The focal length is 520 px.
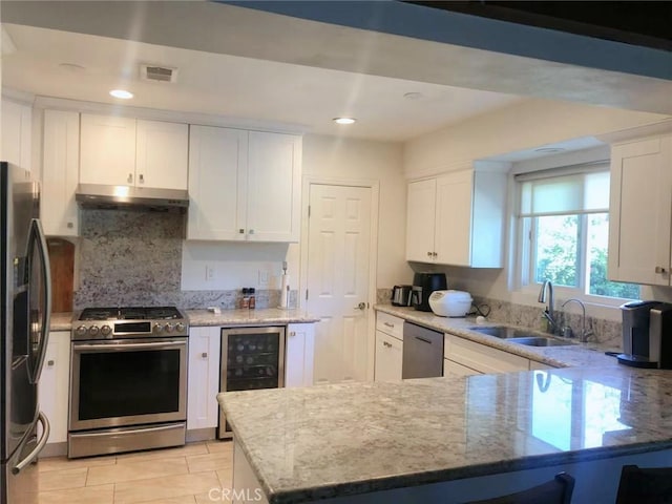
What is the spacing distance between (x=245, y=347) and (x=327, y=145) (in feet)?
6.35

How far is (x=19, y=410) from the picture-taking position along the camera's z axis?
2082 millimetres

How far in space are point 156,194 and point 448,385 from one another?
2.59 meters

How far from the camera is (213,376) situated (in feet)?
12.2

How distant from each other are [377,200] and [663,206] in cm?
266

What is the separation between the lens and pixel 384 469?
126 centimetres

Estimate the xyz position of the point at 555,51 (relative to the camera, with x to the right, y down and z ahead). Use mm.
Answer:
(721, -656, 1700)

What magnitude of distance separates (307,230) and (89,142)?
1.85m

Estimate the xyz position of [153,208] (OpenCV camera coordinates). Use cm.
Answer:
(-140, -33, 398)

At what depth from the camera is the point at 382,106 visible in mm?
3584

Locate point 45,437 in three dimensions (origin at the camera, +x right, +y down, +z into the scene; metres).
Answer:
(-1.28, 0.82, 2.28)

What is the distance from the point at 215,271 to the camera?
4.27 m

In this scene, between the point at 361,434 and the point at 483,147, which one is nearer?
the point at 361,434

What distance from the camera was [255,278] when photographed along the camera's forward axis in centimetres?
440

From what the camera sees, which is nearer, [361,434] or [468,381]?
[361,434]

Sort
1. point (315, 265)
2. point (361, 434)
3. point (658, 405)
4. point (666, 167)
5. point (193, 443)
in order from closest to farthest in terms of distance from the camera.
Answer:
point (361, 434), point (658, 405), point (666, 167), point (193, 443), point (315, 265)

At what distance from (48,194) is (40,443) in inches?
76.0

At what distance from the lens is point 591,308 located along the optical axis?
3.31m

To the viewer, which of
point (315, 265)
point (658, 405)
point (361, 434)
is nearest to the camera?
point (361, 434)

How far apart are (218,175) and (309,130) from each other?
89 centimetres

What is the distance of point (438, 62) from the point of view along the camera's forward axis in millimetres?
1728

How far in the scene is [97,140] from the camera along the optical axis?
3.66 m

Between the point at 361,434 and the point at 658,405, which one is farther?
the point at 658,405
